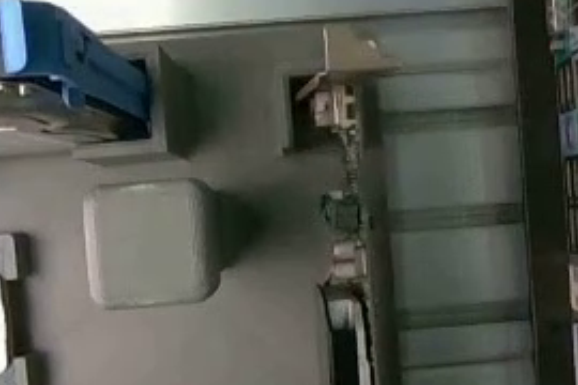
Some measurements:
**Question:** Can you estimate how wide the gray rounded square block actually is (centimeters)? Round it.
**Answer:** 3 cm

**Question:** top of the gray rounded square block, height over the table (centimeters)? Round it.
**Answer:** 14 cm

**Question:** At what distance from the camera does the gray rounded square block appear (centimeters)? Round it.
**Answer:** 19 cm

